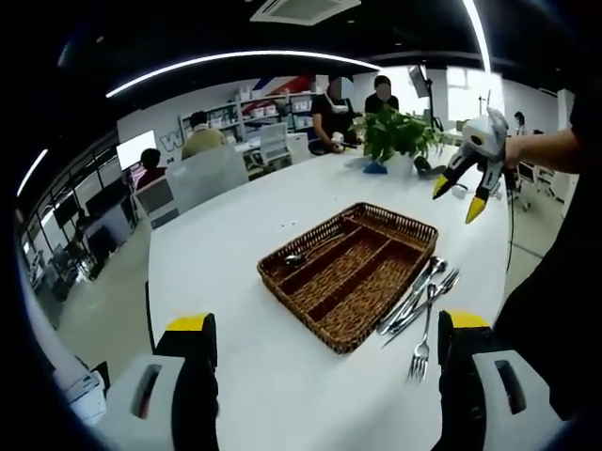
1. For the potted plant located at column 400, row 132 and the brown wicker tray located at column 400, row 222, which is farther from the camera? Answer in a sentence.
For the potted plant located at column 400, row 132 versus the brown wicker tray located at column 400, row 222, the deeper object is the potted plant.
2. How far does the camera sit from the spoon located at column 437, row 266? Answer in a sentence.
The picture puts the spoon located at column 437, row 266 at a depth of 37.7 centimeters.
3. Say the depth of pixel column 244, row 108. Answer in a sentence.
The distance between the lens and pixel column 244, row 108 is 380.4 centimeters.
4. need distance the spoon located at column 437, row 266 to the potted plant located at column 400, row 132
Answer in a sentence.
In the real scene, the spoon located at column 437, row 266 and the potted plant located at column 400, row 132 are separated by 56.7 centimeters, point to point.
5. Quick one: pixel column 396, row 193 or pixel column 216, row 289, which is farther out from the camera? Answer in a sentence.
Comparing pixel column 216, row 289 with pixel column 396, row 193, the object at greater depth is pixel column 396, row 193.
